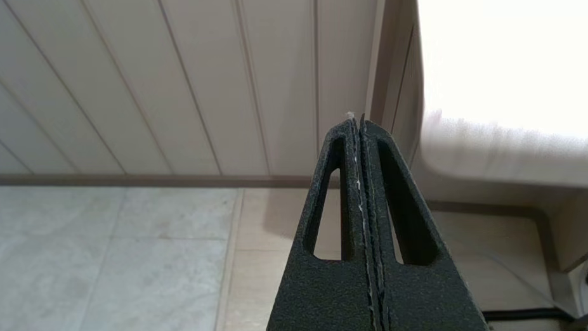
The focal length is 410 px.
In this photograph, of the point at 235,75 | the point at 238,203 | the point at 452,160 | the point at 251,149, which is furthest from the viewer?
the point at 238,203

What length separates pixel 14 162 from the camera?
101.0 centimetres

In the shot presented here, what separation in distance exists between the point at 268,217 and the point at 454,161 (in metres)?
0.76

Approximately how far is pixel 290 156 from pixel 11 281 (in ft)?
2.35

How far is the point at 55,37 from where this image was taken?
67.4 cm

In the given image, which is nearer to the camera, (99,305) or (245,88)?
(245,88)

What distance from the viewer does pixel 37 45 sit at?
0.69 m

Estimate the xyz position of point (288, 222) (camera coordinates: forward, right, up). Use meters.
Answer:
(1.023, -0.012, -0.139)

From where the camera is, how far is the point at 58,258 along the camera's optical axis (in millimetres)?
1026

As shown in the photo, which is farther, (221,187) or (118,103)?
(221,187)

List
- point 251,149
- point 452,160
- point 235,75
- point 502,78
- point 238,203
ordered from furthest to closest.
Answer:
point 238,203, point 251,149, point 235,75, point 452,160, point 502,78

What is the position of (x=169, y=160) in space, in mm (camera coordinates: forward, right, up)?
(964, -285, 11)

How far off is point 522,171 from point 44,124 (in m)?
0.89

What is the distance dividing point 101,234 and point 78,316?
7.44 inches

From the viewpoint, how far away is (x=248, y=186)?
41.97 inches

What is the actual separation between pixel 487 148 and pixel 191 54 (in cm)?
54.0

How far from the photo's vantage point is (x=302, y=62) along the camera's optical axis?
68.5 centimetres

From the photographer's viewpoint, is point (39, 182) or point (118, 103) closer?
point (118, 103)

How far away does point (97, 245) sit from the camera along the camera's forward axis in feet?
3.38

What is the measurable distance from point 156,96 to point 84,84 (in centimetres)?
12.6

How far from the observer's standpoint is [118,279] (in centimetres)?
98.3

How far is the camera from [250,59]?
69.4cm

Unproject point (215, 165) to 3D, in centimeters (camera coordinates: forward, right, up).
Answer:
(97.0, -18.0, 0.1)
